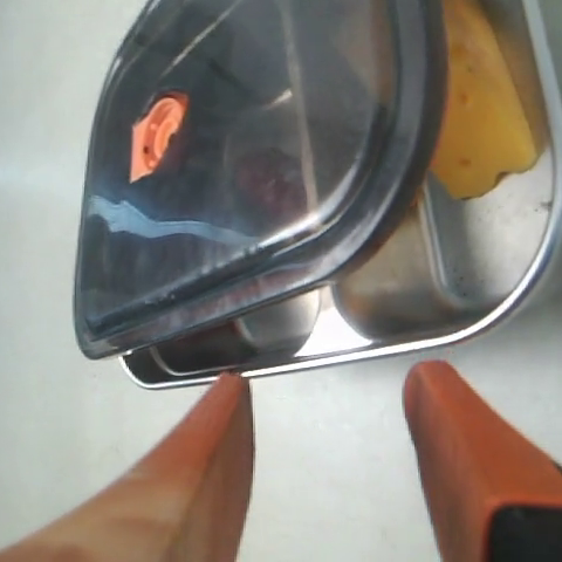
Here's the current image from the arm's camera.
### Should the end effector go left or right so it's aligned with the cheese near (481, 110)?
right

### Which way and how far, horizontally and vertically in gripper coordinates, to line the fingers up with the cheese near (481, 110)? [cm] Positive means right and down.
4.6, -5.3

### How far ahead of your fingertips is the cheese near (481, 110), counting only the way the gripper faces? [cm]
8.1

